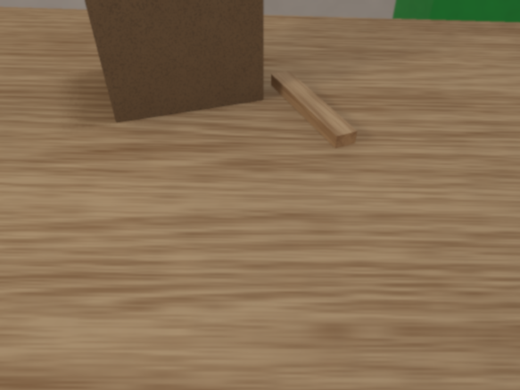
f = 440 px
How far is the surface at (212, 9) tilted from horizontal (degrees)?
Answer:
90
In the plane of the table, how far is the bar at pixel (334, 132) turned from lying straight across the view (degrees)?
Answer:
66
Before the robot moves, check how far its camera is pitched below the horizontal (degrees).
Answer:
40
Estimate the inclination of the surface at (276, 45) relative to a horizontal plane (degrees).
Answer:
0
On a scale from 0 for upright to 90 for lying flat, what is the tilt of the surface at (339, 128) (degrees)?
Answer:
90
